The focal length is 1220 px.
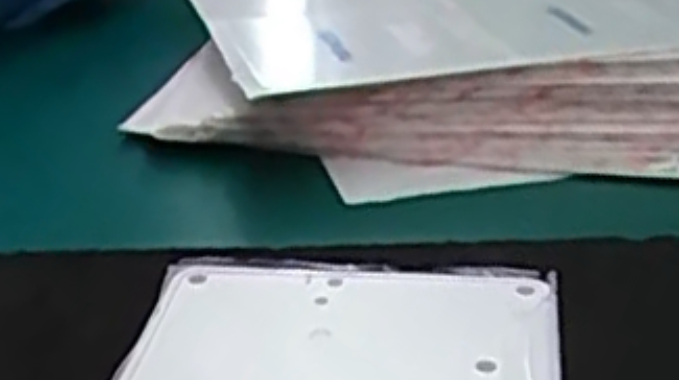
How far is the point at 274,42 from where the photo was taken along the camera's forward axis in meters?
0.467

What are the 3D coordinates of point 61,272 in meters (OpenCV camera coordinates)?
(-0.078, 0.023, 0.344)

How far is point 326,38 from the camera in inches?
17.61

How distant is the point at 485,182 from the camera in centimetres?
42.0

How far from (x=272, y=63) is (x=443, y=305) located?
201 millimetres

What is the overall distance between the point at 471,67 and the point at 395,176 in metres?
0.046

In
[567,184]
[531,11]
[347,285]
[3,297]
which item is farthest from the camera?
[531,11]

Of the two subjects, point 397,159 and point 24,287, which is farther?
point 397,159

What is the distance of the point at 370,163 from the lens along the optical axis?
0.424m

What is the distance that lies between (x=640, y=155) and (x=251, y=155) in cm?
13.7

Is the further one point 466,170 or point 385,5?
point 385,5

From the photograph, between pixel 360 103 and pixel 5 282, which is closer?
pixel 5 282

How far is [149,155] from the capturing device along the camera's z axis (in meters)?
0.448

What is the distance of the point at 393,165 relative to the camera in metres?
0.425

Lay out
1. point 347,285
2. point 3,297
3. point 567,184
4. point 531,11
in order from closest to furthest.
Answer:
point 347,285
point 3,297
point 567,184
point 531,11

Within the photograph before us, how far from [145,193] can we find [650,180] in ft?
0.576

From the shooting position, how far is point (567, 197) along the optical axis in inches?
16.36

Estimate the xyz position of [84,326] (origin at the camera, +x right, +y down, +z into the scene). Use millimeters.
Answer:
(-65, 35, 314)

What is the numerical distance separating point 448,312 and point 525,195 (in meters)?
0.145

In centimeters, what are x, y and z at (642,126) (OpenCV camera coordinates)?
(10.7, -2.3, 42.6)

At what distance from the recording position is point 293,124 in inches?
16.79

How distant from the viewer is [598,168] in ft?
1.360

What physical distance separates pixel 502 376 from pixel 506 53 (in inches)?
7.35
